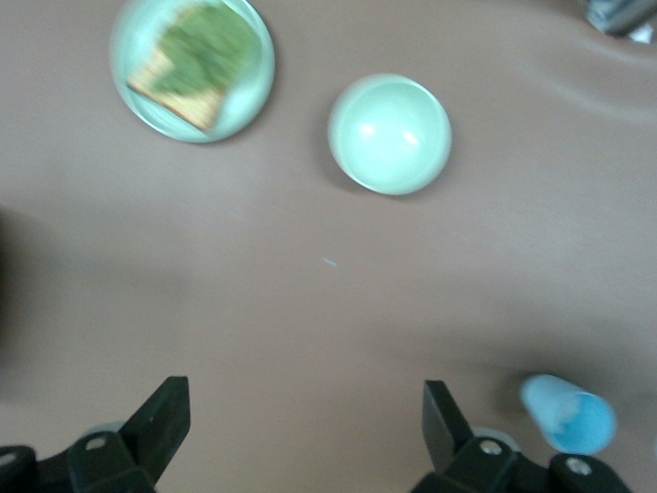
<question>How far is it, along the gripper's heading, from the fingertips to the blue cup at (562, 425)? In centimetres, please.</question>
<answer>28.8 centimetres</answer>
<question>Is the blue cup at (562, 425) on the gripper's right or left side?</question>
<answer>right</answer>
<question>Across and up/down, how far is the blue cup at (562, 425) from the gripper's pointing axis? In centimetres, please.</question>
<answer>28.1 centimetres to the right and 17.0 centimetres down</answer>
